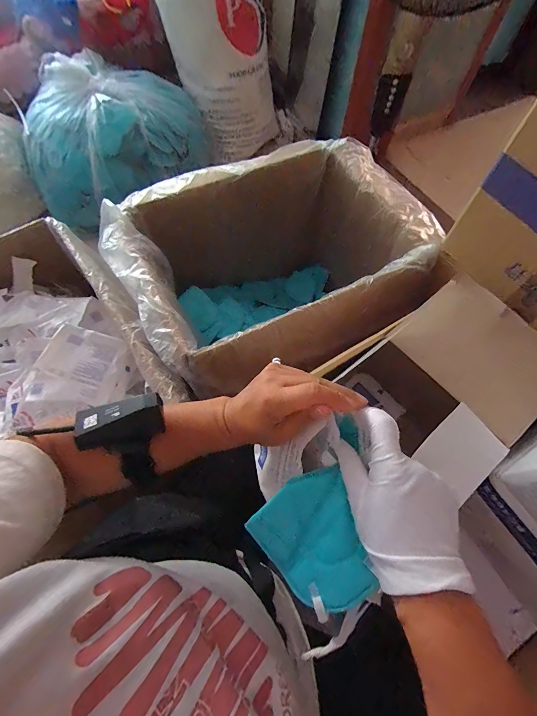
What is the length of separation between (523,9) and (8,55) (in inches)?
88.62

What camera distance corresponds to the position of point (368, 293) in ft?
2.131

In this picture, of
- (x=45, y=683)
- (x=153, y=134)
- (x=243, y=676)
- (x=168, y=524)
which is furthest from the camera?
(x=153, y=134)

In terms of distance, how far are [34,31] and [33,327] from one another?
147.7 centimetres

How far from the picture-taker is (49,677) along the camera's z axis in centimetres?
16.2

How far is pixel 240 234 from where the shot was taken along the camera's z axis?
931 millimetres

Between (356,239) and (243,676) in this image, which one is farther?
(356,239)

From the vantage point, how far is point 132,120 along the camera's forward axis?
1141 mm

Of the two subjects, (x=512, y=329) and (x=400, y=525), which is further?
(x=512, y=329)

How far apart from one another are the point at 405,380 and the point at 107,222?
75.3 centimetres

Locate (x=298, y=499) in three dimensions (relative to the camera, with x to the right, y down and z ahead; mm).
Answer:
(26, 123, 277)

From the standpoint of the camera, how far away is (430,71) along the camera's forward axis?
1598mm

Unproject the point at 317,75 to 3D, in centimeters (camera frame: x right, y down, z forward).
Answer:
(25.7, -148.1, 166.0)

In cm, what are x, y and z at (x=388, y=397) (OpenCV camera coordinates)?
(26.3, 8.7, 69.5)

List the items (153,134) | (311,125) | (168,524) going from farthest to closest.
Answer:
(311,125), (153,134), (168,524)

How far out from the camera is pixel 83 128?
1.181 m

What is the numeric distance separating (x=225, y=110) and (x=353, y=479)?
174.9 cm

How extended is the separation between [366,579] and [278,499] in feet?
0.302

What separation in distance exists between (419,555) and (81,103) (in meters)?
1.623

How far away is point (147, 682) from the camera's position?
0.624ft

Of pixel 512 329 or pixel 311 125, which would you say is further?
pixel 311 125

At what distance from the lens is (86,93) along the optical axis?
1.187m

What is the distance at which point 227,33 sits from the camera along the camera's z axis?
1225 millimetres
